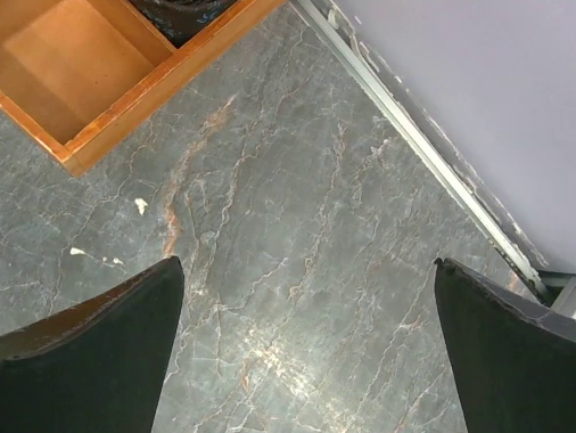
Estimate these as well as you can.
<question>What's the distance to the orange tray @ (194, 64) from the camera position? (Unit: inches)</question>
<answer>I'd estimate 11.3 in.</answer>
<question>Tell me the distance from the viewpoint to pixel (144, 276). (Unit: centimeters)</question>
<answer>About 12.7 cm.</answer>
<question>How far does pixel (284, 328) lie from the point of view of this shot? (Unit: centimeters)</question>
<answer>Maybe 31.1 cm.</answer>
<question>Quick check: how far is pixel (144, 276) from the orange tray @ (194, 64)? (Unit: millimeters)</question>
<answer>Somewhere around 197 mm.</answer>
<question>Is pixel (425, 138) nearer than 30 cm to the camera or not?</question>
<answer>no</answer>
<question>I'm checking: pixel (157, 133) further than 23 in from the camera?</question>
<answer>no</answer>
